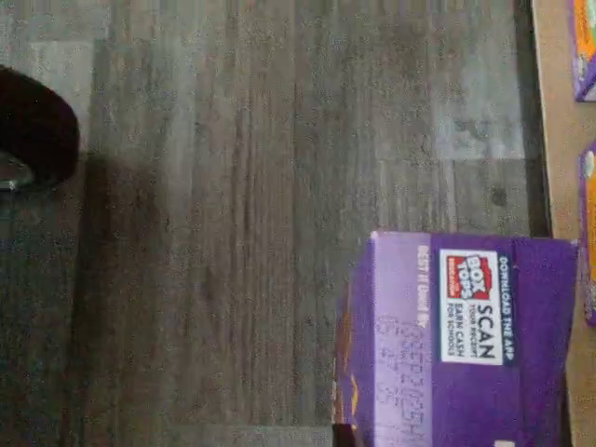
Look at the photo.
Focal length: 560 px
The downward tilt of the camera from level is 75 deg.
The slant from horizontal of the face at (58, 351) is 0 deg.
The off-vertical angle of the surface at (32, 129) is 7 deg.
